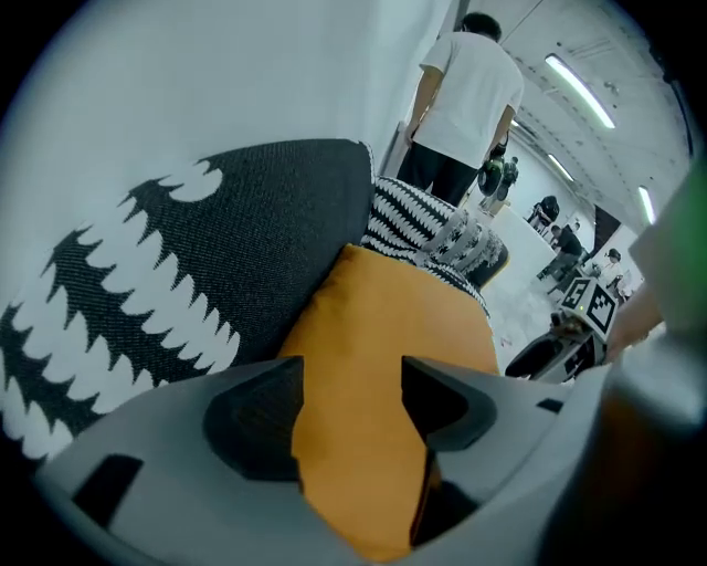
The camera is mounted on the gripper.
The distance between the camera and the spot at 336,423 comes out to 12.6 centimetres.
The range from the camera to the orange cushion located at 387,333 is 20.8 centimetres.
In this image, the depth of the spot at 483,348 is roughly 22.6 centimetres.
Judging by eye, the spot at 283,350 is 17.4 centimetres from the camera.
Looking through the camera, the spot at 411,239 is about 52.3 centimetres away.
